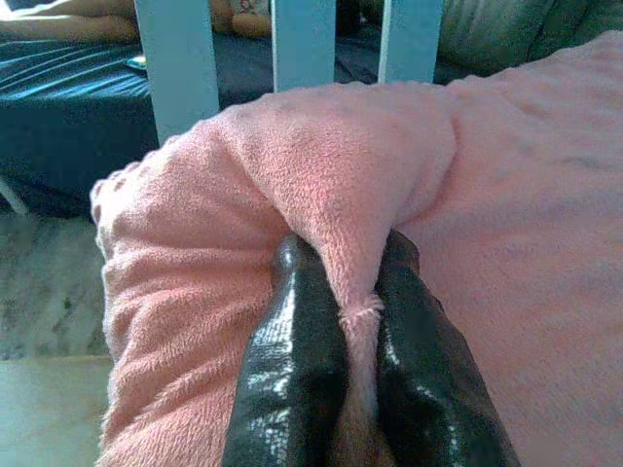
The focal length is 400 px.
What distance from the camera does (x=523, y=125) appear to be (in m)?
0.156

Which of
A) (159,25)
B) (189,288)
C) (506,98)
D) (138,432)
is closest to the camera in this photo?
(138,432)

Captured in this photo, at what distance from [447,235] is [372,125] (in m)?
0.036

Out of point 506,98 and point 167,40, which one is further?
point 167,40

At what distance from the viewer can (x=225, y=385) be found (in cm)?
8.2

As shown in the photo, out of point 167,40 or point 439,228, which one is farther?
point 167,40

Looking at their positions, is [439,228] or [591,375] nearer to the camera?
[591,375]

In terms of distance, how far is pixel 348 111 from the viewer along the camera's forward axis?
4.21 inches

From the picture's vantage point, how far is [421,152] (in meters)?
0.104

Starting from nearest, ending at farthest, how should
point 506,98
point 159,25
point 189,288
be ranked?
point 189,288 < point 506,98 < point 159,25

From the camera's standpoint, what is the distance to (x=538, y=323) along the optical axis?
0.093 meters

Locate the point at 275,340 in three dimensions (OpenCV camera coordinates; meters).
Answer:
(-0.006, 0.016, 0.062)

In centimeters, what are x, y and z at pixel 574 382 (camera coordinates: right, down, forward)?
(5.4, 3.1, 8.3)

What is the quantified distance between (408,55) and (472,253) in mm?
258

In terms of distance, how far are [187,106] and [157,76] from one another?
0.026m

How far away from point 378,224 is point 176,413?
0.180 feet

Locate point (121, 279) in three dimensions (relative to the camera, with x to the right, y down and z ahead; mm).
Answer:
(-55, 12, 110)

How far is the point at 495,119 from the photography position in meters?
0.151

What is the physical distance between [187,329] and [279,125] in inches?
2.24

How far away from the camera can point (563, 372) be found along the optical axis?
8.4 cm

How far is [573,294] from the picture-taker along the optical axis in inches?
3.92

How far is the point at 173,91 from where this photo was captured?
0.262 meters
